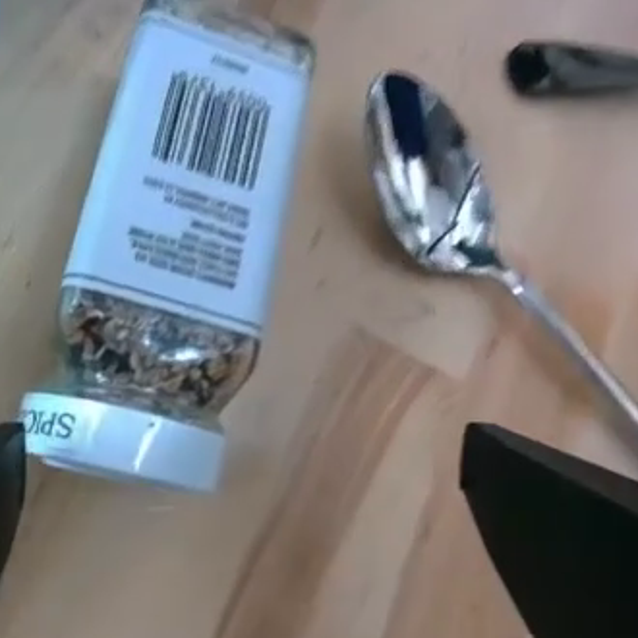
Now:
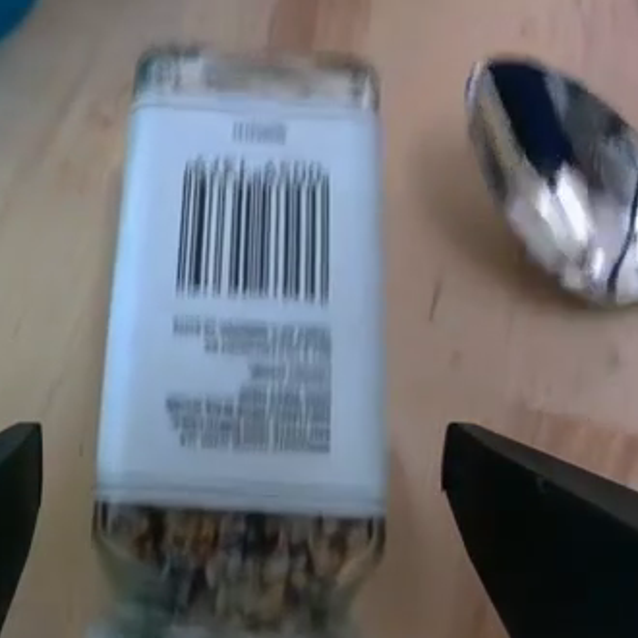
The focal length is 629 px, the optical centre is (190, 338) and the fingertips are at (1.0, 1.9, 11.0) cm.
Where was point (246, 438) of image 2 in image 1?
[180, 265]
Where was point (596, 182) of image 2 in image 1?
[437, 180]
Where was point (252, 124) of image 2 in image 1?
[225, 57]
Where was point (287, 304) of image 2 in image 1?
[224, 186]
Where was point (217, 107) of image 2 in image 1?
[203, 37]
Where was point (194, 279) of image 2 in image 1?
[164, 152]
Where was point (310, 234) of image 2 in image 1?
[249, 144]
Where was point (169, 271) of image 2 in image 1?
[147, 142]
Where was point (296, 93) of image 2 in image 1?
[259, 45]
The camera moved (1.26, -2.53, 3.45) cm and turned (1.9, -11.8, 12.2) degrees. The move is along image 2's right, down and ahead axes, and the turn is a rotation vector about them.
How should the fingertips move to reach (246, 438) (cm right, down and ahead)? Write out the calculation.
Same point in image 1: (180, 265)
Lens distortion: small
Without the rotation = (180, 265) rotated by (-1.9, 11.8, -12.2) degrees = (296, 275)
Shift in y = 275 − 438 = -163 px
Pixels from centre = 275 − 338 = -63 px
Depth = (focal length × move down − pixels from centre × move ahead) ÷ shift = (629 × (-2.53) − (-63) × 3.45) ÷ (-163) = (-1591.37 − (-217.35)) ÷ (-163) = -1374.02 ÷ (-163) = 8.4 cm
Right of the camera = (x − centre x) × depth ÷ focal length = (246 − 190) × 8.4 ÷ 629 = 0.7 cm
Down from the camera = (y − centre y) × depth ÷ focal length = (438 − 338) × 8.4 ÷ 629 = 1.3 cm
From the fingertips = (right, down, depth) − fingertips = (0.7, 1.3, 8.4) − (1.0, 1.9, 11.0) = (-0.3, -0.6, -2.6) cm
Would closing now pinch that exact spot? maybe
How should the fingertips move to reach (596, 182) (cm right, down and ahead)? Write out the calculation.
Same point in image 1: (437, 180)
Lens distortion: small
Without the rotation = (437, 180) rotated by (-1.9, 11.8, -12.2) degrees = (555, 119)
Shift in y = 119 − 182 = -63 px
Pixels from centre = 119 − 338 = -219 px
Depth = (focal length × move down − pixels from centre × move ahead) ÷ shift = (629 × (-2.53) − (-219) × 3.45) ÷ (-63) = (-1591.37 − (-755.55)) ÷ (-63) = -835.82 ÷ (-63) = 13.3 cm
Right of the camera = (x − centre x) × depth ÷ focal length = (596 − 190) × 13.3 ÷ 629 = 8.6 cm
Down from the camera = (y − centre y) × depth ÷ focal length = (182 − 338) × 13.3 ÷ 629 = -3.3 cm
From the fingertips = (right, down, depth) − fingertips = (8.6, -3.3, 13.3) − (1.0, 1.9, 11.0) = (7.6, -5.2, 2.3) cm
Would closing now pinch that exact spot? no
